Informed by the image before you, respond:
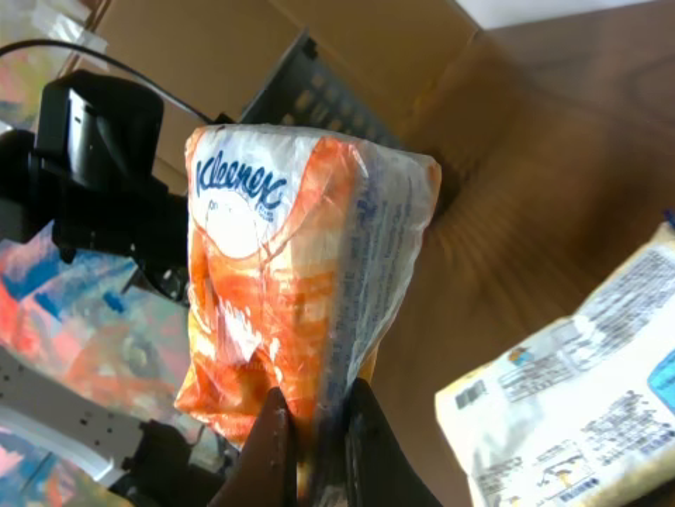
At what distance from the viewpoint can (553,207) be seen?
0.446 meters

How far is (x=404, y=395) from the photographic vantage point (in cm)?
45.9

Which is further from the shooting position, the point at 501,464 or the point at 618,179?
the point at 618,179

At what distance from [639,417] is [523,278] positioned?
0.618ft

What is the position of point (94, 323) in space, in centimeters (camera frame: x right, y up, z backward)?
(-59.6, -17.1, -107.6)

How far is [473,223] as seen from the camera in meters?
0.538

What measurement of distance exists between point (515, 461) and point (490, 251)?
0.805 ft

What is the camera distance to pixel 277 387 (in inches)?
3.36

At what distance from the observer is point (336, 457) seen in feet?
0.277

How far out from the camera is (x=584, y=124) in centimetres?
48.1

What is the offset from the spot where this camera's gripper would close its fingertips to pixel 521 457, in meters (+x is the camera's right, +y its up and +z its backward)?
(0.116, -0.087, -0.186)

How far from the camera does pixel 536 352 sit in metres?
0.313

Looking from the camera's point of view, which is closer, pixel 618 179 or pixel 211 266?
pixel 211 266

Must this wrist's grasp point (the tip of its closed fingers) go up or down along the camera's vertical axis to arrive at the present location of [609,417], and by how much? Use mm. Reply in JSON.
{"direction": "down", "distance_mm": 55}

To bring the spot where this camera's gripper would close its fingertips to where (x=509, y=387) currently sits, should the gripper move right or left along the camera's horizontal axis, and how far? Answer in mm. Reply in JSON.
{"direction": "right", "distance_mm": 119}

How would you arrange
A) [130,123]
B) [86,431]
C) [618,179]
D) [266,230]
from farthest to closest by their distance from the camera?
[86,431]
[618,179]
[130,123]
[266,230]

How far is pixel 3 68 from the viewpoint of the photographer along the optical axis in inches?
33.05

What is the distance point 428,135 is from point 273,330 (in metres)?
0.776

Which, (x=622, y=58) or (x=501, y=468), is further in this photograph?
(x=622, y=58)

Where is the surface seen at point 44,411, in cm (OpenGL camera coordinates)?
(-31.0, -16.8, -45.8)

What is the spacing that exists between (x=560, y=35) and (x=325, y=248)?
69.8cm

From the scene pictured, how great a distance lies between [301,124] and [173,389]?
0.903m

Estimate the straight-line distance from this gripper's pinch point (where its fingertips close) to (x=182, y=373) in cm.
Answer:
116.1

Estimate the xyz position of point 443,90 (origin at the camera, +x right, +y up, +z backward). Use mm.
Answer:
(199, 307, -876)

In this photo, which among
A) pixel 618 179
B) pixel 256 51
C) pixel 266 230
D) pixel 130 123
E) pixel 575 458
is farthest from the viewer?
pixel 256 51

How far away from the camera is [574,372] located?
293 mm

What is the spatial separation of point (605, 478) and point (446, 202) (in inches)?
16.59
